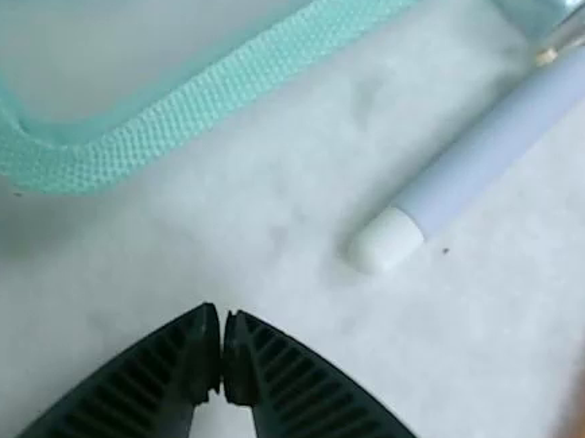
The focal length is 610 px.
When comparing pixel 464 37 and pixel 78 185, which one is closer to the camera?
pixel 78 185

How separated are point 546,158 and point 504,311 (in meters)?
0.04

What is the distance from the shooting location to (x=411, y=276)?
0.14 metres

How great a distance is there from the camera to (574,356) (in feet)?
0.45

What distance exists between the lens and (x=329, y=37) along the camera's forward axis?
0.379 feet

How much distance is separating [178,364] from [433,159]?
74 millimetres

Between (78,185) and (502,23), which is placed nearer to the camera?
(78,185)

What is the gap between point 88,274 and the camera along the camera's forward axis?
5.23 inches

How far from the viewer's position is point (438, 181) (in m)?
0.14

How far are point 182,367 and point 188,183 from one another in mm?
46

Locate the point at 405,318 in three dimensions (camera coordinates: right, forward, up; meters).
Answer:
(0.025, 0.136, -0.022)

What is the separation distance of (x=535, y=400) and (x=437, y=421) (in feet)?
0.07

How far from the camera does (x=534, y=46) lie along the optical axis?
0.15 metres

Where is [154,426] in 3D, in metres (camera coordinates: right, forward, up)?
(-0.022, 0.093, -0.032)

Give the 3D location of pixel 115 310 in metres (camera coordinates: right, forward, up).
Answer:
(-0.039, 0.132, -0.020)

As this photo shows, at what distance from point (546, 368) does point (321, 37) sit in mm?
87

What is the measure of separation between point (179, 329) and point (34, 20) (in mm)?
80

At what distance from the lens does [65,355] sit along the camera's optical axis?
130mm

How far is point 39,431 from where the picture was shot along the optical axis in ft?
0.29

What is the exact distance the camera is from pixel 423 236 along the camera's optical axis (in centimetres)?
13.3
